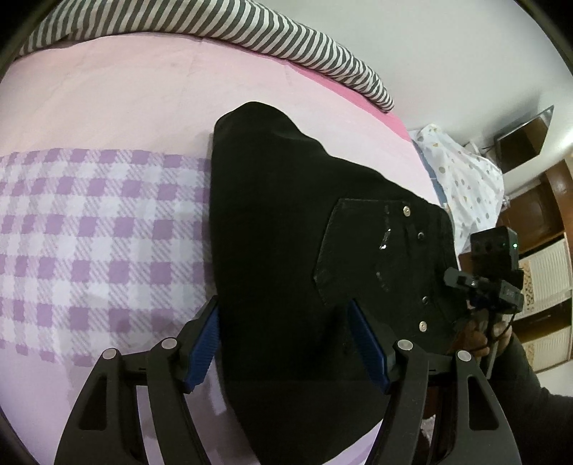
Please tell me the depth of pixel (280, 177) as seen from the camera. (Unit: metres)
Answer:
That's 0.122 m.
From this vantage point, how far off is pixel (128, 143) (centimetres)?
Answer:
About 11.4 cm from the camera.
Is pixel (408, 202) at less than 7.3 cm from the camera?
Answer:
No.
